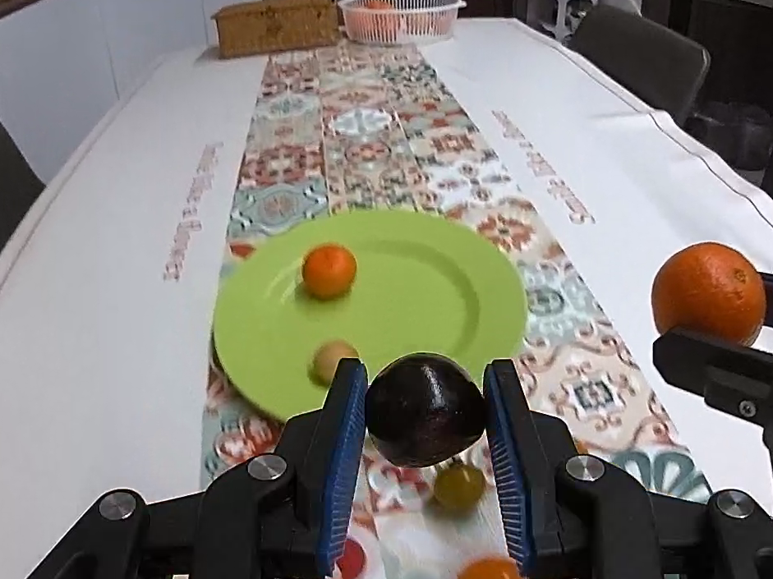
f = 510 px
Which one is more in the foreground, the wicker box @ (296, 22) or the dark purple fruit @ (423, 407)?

the dark purple fruit

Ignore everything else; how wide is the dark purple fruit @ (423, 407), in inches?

1.0 inches

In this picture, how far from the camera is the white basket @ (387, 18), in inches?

35.6 inches

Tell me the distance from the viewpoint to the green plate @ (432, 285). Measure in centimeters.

38.3 centimeters

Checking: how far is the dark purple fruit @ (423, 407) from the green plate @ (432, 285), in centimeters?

27.8 centimeters

